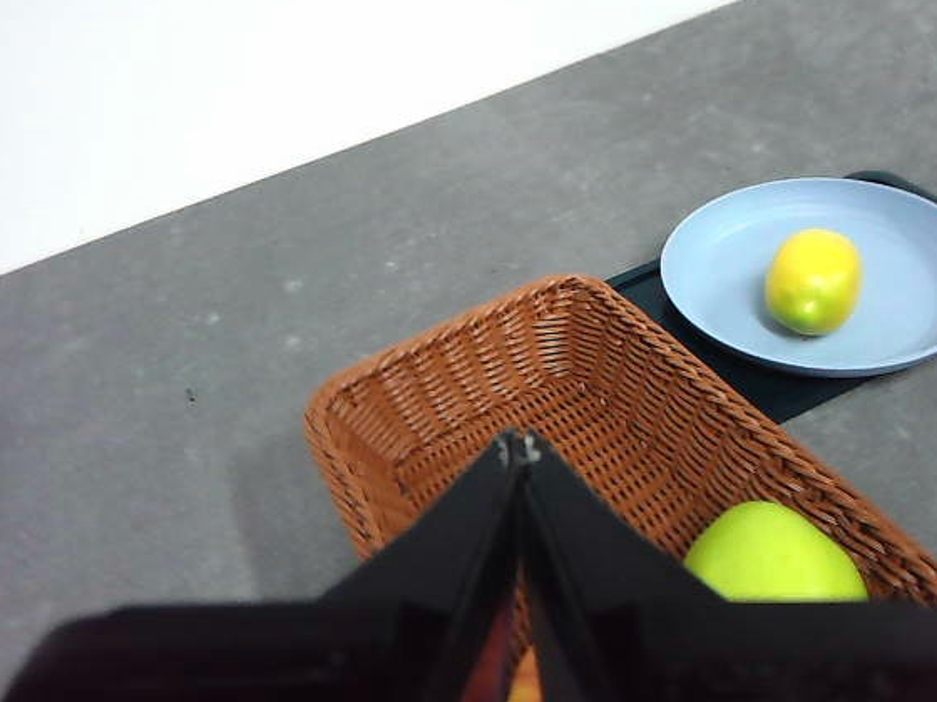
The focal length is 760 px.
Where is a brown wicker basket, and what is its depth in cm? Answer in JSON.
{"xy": [559, 358], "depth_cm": 46.1}
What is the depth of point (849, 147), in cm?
57.1
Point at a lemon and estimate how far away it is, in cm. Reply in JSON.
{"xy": [815, 271], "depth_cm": 43.4}
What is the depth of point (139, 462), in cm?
48.9
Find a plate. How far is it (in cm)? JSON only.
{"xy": [927, 266], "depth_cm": 47.0}
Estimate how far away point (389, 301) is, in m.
0.54
